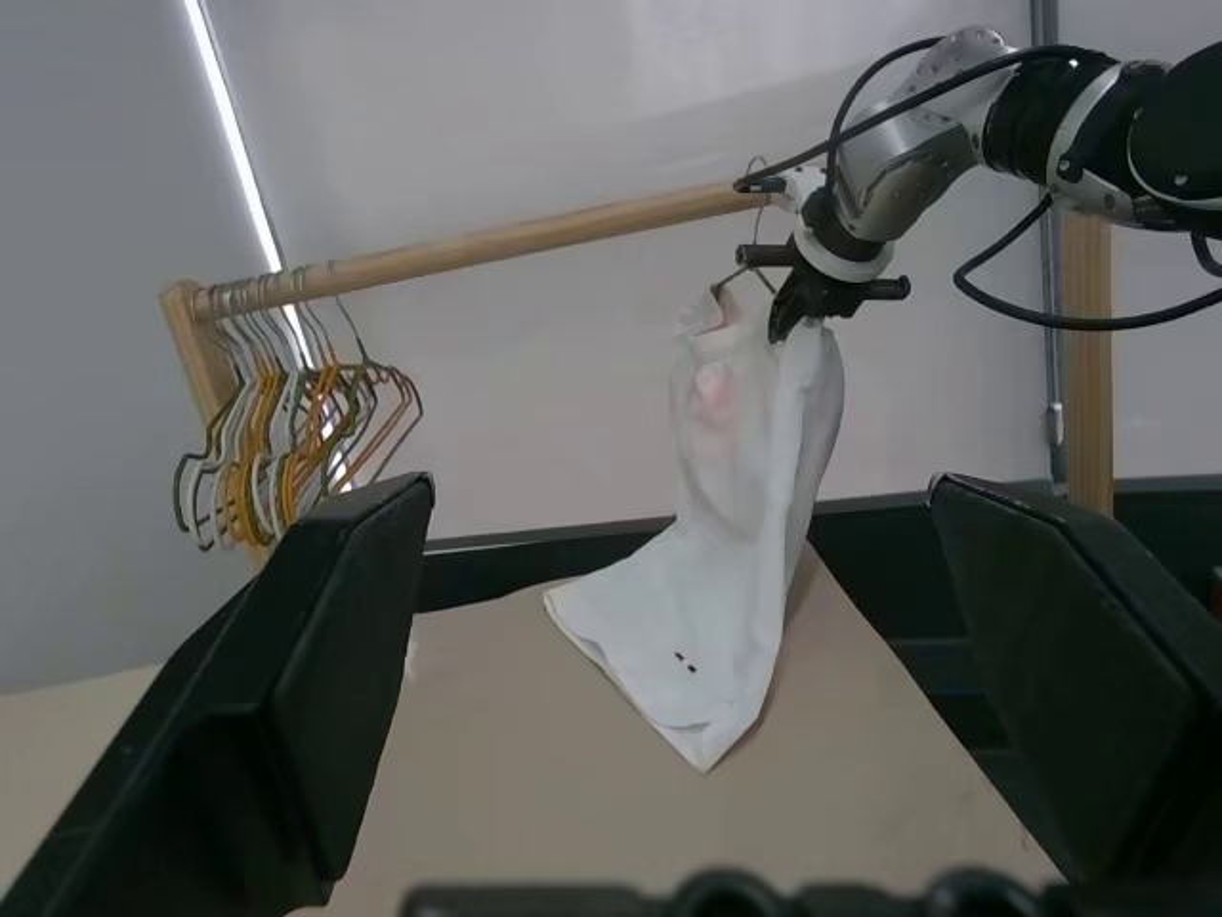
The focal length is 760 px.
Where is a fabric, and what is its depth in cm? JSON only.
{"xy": [680, 621], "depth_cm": 59.2}
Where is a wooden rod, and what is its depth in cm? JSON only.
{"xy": [316, 281], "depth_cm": 64.8}
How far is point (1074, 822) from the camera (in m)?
0.074
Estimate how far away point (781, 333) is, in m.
0.539
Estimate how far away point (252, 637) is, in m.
0.066
